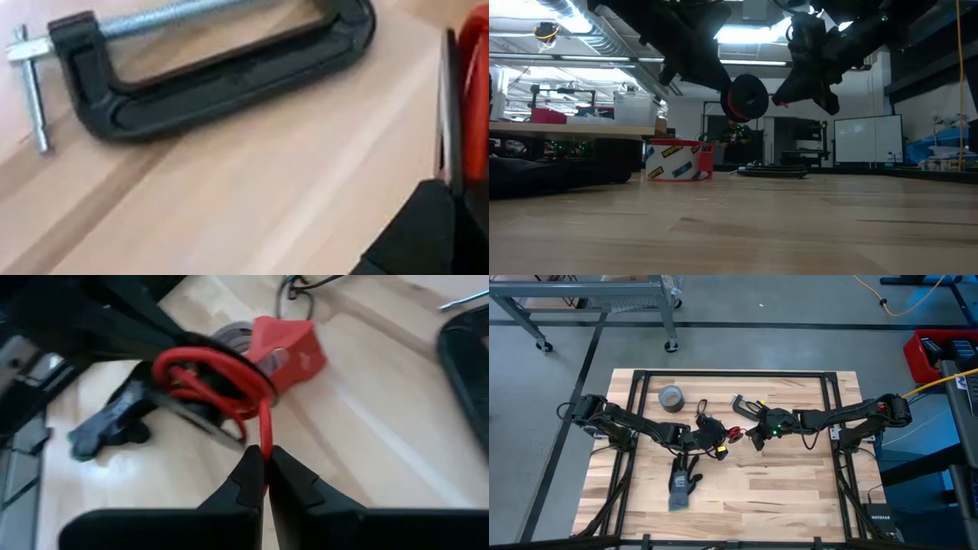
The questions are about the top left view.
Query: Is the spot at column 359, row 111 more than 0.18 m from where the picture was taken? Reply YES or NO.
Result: YES
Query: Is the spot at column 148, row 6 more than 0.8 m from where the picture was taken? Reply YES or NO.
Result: NO
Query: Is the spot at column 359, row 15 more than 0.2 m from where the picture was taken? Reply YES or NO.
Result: YES
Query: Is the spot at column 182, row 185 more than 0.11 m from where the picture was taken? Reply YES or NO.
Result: YES
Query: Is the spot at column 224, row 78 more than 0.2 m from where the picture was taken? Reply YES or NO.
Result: YES
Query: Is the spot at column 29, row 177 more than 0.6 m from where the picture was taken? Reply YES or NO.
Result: NO
